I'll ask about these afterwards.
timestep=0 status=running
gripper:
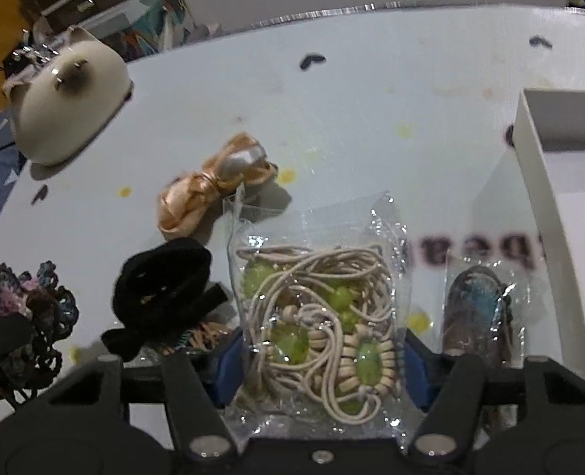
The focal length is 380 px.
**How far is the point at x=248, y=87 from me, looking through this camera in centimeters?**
38.7

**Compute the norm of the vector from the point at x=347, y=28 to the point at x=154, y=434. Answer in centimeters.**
45.1

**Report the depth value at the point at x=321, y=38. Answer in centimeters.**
40.7

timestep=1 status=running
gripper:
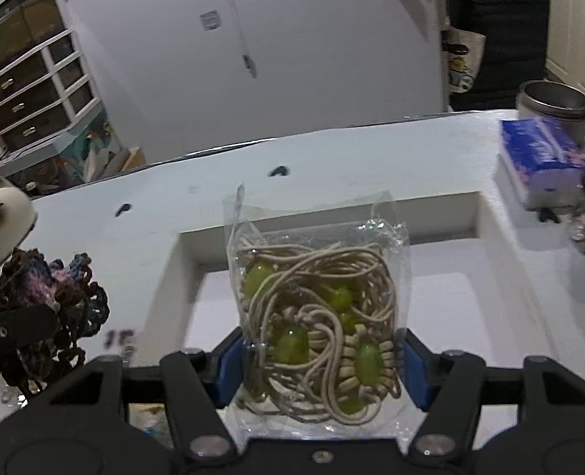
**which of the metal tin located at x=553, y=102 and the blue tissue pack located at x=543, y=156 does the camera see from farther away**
metal tin

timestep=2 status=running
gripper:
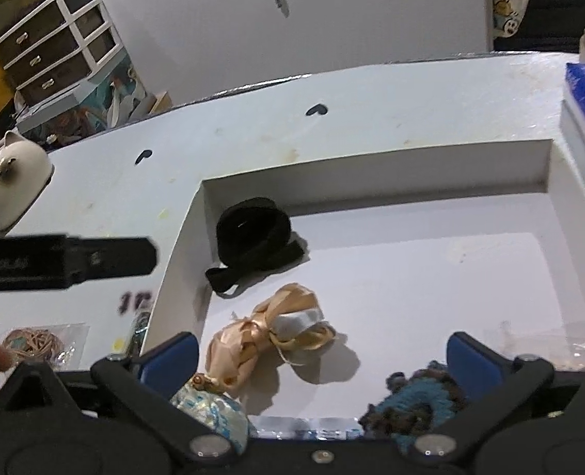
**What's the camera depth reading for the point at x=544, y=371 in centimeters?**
7.1

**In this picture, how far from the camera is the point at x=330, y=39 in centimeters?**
104.4

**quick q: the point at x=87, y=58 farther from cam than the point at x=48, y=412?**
yes

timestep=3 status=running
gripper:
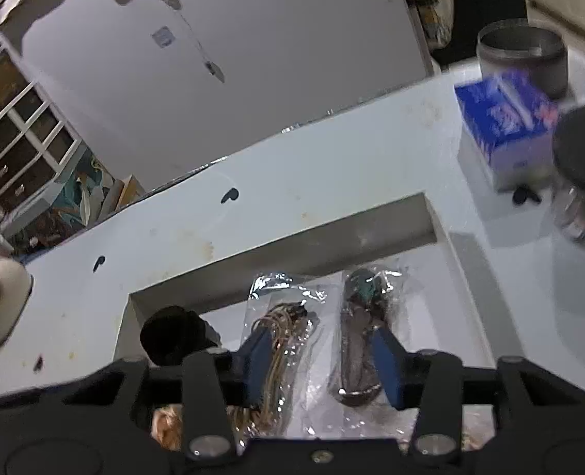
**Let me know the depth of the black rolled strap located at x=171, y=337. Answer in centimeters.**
34.6

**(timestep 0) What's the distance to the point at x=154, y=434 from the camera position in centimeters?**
21.4

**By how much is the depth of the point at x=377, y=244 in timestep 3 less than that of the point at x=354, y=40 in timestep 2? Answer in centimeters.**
70.3

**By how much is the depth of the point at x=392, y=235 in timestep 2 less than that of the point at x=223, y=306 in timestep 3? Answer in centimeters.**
7.4

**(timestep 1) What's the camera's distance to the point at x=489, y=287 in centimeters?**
32.1

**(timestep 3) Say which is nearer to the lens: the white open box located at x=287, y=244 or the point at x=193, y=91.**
white open box located at x=287, y=244

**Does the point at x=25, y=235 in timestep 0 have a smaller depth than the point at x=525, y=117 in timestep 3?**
no

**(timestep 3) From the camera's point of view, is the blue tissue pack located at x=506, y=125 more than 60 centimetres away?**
no

